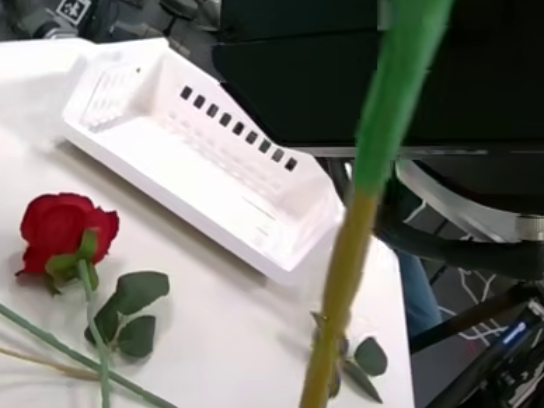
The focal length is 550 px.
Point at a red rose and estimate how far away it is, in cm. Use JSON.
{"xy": [48, 226], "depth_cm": 44.2}
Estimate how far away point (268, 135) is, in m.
0.103
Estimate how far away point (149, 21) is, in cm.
418.0
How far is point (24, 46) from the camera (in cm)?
84.6
